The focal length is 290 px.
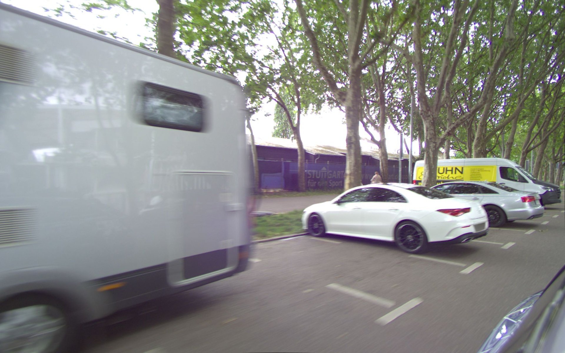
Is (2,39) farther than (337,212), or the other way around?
(337,212)

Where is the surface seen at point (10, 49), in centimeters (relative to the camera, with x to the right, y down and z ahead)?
(-197, -88, 215)

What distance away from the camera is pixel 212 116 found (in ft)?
11.4

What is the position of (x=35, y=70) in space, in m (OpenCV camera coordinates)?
(-1.87, -0.76, 2.24)

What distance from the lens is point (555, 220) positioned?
1005cm

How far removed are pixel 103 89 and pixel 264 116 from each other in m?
16.3

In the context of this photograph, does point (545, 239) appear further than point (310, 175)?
No

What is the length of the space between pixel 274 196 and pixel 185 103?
13359mm

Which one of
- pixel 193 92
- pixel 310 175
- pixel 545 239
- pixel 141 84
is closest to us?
pixel 141 84

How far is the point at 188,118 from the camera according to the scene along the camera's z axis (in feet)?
10.8

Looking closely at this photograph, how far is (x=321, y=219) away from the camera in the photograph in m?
8.04

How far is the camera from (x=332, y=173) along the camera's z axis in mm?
22976

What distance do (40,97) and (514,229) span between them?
1066 centimetres

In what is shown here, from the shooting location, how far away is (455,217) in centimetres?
550

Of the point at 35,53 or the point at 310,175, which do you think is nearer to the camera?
the point at 35,53

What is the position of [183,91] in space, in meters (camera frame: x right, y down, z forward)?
(-1.04, -0.86, 3.19)

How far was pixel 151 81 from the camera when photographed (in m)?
2.91

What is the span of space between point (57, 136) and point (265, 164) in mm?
16378

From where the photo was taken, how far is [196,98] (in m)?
3.42

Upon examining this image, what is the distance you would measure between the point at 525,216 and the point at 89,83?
11046 millimetres

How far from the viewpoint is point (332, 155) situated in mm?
28333

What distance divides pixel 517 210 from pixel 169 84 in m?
10.2

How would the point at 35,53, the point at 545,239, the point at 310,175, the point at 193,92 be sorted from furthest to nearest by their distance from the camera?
the point at 310,175
the point at 545,239
the point at 193,92
the point at 35,53
